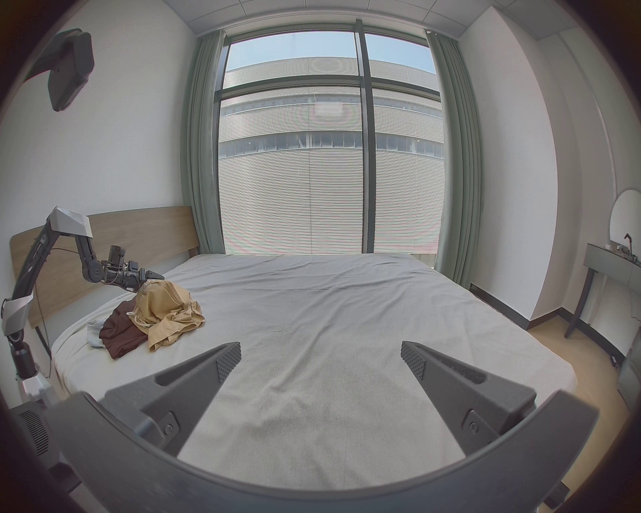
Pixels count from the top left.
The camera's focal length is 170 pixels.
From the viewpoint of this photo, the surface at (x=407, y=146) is 1.29 meters away.
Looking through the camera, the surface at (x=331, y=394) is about 0.32 meters away.
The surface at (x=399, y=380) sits 0.33 meters from the camera.
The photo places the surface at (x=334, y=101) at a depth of 1.28 meters.
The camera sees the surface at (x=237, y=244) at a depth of 1.60 meters.
